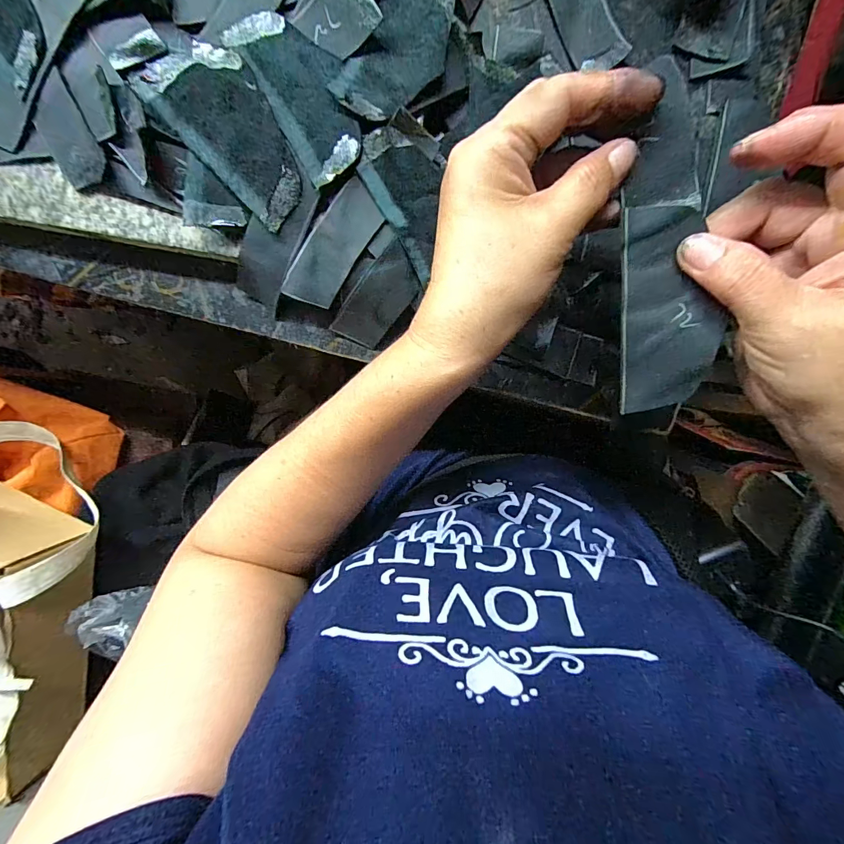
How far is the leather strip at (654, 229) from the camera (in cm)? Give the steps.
Opposite edges: (667, 56), (665, 407)
Actual span ≈ 15.9 cm
Span in the image = √((667 - 665)² + (407 - 56)²) = 351 px
Focal length ≈ 400 px
Depth = focal length · actual span / span in the image = 400 · 15.9 / 351 = 18.1 cm
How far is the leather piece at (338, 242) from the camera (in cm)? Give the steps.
Opposite edges: (365, 186), (292, 299)
Actual span ≈ 7.9 cm
Span in the image = √((365 - 292)² + (299 - 186)²) = 135 px
Depth = focal length · actual span / span in the image = 400 · 7.9 / 135 = 23.4 cm
